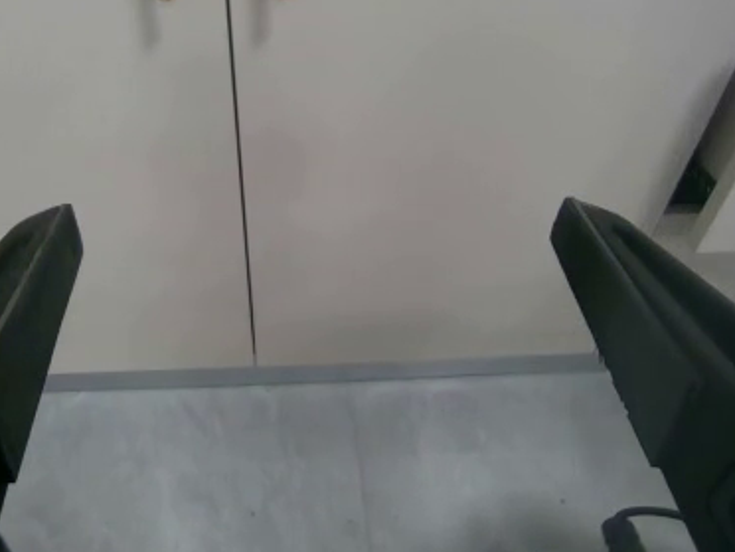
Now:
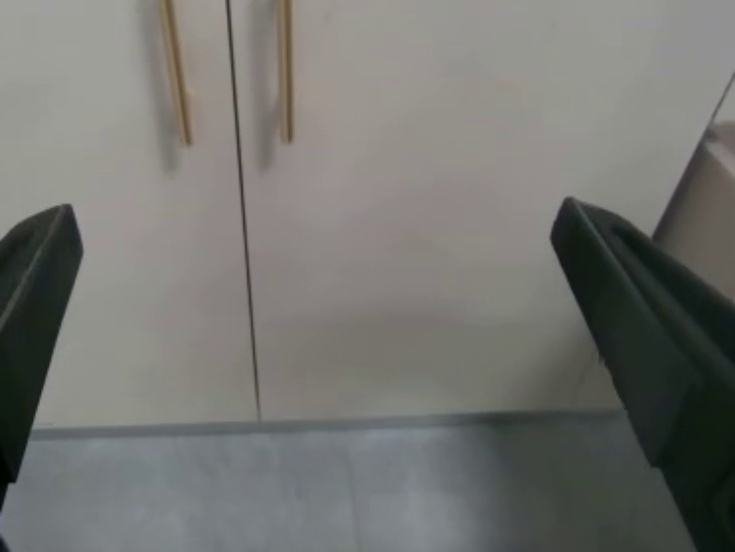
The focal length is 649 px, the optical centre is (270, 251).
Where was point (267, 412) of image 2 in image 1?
[264, 358]
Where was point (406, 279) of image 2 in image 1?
[418, 191]
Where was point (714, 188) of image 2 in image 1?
out of view
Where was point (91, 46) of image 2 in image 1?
out of view
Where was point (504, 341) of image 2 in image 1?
[527, 269]
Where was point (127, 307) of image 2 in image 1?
[104, 224]
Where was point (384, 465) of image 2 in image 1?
[392, 419]
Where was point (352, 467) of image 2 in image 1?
[357, 421]
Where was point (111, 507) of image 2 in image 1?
[93, 464]
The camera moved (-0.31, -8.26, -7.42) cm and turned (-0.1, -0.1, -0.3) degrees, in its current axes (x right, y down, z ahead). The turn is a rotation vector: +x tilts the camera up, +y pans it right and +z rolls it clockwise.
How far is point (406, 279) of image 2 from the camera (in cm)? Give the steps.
Match in image 1: (418, 191)
Lens distortion: small
Corrected for the turn = (418, 191) rotated by (0.1, 0.1, 0.3) degrees = (420, 191)
Parallax in y = 191 - 279 = -88 px
Pixels from centre = 191 - 251 = -60 px
Depth = (focal length * move down - pixels from centre * move ahead) / parallax = (649 * (-8.26) - (-60) * (-7.42)) / (-88) = (-5360.74 - 445.2) / (-88) = -5805.94 / (-88) = 66.0 cm
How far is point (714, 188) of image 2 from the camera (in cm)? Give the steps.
Match in image 1: out of view, so can't triangulate
Depth ~ 56.8 cm
